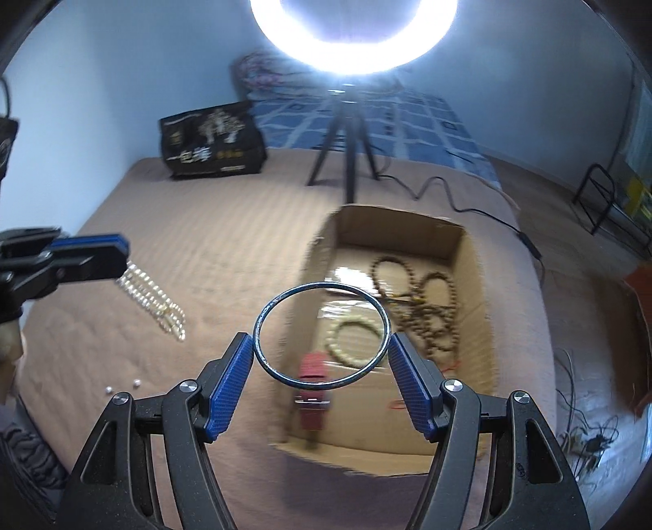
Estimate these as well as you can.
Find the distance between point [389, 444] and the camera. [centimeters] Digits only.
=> 18.0
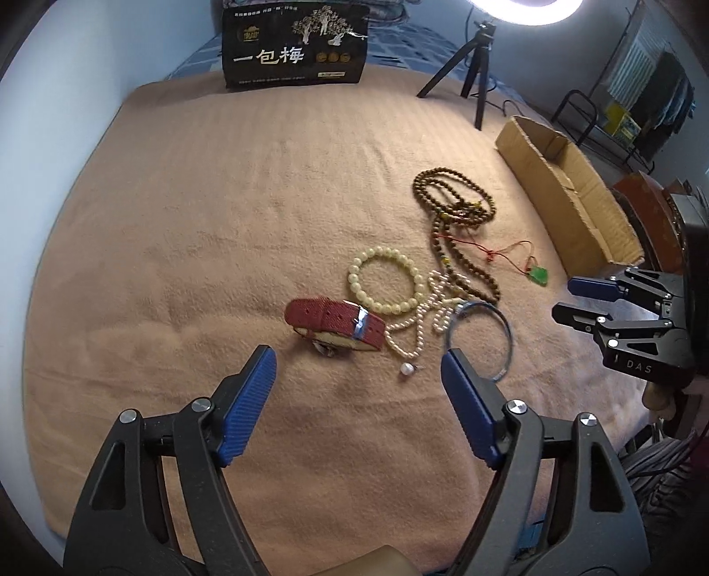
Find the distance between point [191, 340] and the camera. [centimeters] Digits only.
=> 17.5
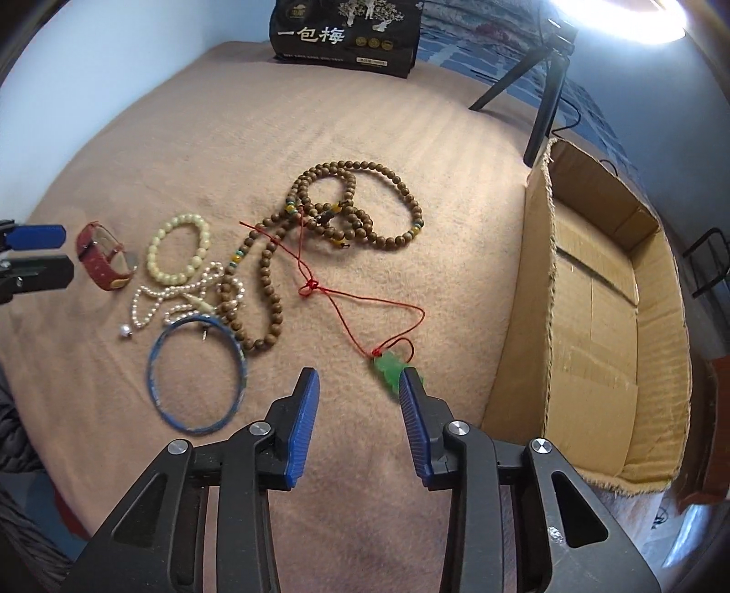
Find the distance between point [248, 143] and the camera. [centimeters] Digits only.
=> 22.5
